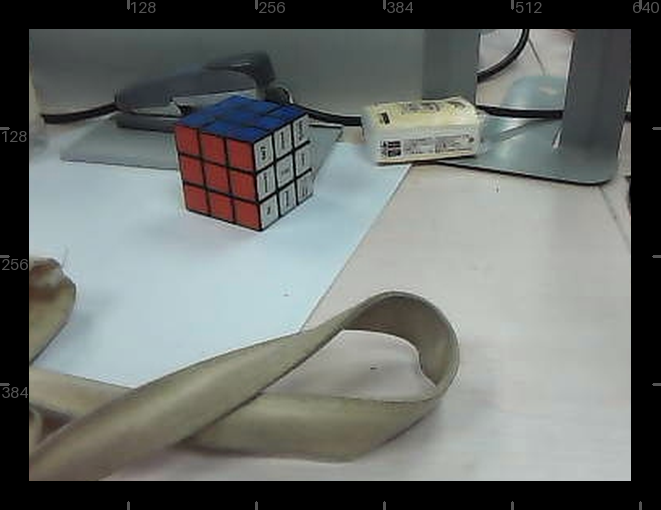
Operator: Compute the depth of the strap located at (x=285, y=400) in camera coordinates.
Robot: 29 centimetres.
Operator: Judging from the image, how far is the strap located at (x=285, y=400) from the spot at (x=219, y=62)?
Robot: 34 centimetres.
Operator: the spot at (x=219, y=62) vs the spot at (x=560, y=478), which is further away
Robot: The spot at (x=219, y=62).
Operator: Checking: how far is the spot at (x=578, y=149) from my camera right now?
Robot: 53 centimetres.
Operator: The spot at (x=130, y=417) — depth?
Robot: 27 centimetres.
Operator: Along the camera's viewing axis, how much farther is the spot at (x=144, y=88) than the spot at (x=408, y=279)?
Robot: 17 centimetres.
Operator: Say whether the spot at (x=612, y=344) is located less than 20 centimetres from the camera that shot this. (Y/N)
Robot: N.
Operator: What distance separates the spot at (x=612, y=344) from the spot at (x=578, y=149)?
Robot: 23 centimetres.
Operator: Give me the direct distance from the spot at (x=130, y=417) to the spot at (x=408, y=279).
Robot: 18 centimetres.
